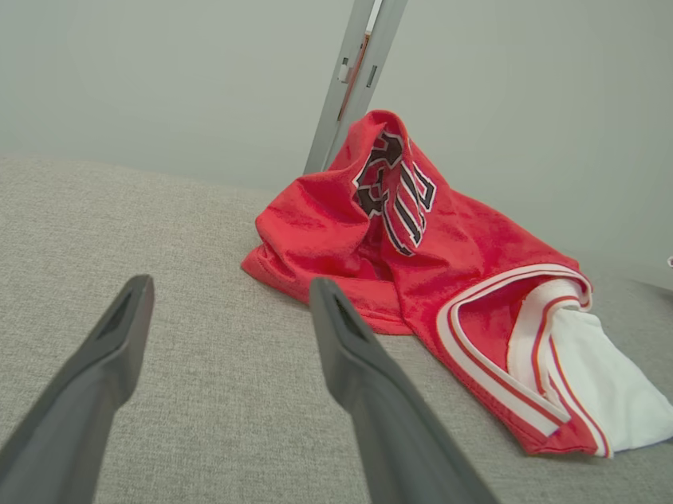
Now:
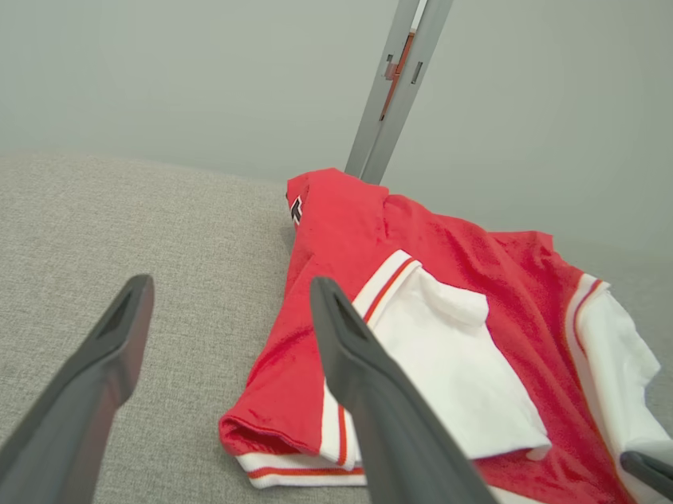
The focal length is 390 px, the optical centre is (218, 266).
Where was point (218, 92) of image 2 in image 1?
[174, 92]
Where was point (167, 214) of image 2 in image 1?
[113, 221]
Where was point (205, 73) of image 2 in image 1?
[160, 73]
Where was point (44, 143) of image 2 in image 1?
out of view
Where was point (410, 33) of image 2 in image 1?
[365, 36]
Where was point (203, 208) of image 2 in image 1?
[151, 213]
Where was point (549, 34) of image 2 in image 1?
[495, 40]
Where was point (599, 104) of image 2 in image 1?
[543, 109]
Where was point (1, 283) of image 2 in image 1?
out of view
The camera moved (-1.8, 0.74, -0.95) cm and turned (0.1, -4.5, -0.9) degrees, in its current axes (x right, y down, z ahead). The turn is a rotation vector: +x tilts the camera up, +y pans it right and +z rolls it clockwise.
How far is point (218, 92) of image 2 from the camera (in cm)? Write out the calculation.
Same point in image 1: (174, 92)
Lens distortion: small
Corrected for the turn = (174, 92) rotated by (-0.1, 4.5, 0.9) degrees = (208, 93)
Disparity in x = 208 - 218 = -10 px
Pixels from centre = 208 - 218 = -10 px
Depth = (focal length × move right - pixels from centre × move ahead) / disparity = (390 × (-1.8) - (-10) × (-0.95)) / (-10) = (-702 - 9.5) / (-10) = -711.5 / (-10) = 71.2 cm
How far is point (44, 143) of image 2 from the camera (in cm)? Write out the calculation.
Same point in image 1: out of view, so can't triangulate
Estimated depth ≈ 78.4 cm
